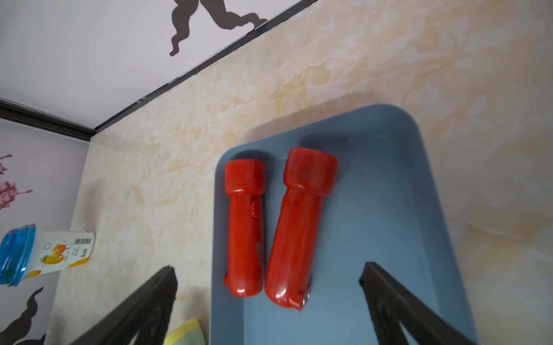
how much distance between gripper fingers and the slate-blue storage box @ <388, 209>
Answer:
11.8 centimeters
